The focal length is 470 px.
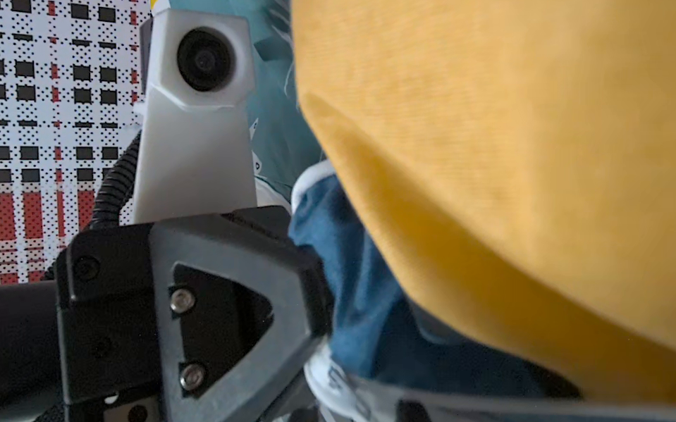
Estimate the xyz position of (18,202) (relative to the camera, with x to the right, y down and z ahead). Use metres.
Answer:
(-0.454, -0.014, 0.683)

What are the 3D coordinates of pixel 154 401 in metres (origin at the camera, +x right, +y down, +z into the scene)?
(-0.061, 0.059, 0.164)

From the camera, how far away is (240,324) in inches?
6.04

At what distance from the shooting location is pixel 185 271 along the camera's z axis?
0.151 meters

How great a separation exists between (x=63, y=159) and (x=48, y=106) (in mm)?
73

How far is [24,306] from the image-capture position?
20.6 centimetres

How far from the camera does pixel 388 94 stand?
66 millimetres

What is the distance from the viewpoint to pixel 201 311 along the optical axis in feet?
0.489

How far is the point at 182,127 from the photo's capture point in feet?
0.584

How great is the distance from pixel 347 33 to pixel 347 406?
0.244ft

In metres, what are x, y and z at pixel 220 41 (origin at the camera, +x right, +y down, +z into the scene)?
(-0.045, -0.061, 0.178)

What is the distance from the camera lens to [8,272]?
701mm

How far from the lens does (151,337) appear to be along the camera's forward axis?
16.4 cm

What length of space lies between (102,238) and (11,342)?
3.19 inches

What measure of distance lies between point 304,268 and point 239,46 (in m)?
0.109

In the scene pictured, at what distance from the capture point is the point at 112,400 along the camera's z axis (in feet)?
0.522

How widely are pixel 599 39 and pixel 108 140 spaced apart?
77.0cm

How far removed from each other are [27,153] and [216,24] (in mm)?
634
